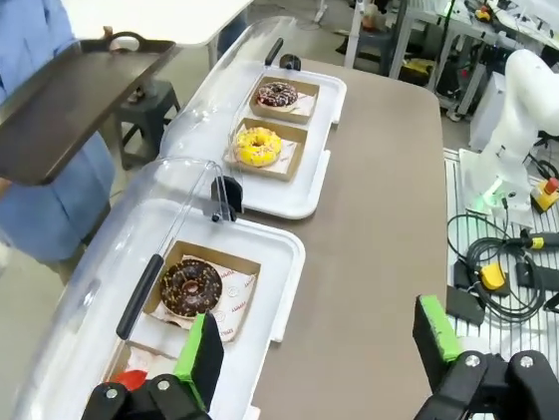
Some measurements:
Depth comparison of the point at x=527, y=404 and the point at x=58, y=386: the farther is the point at x=58, y=386.
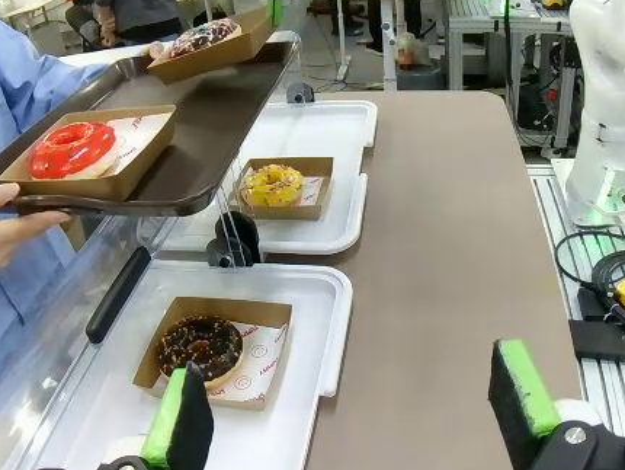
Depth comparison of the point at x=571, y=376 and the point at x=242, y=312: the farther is the point at x=242, y=312.
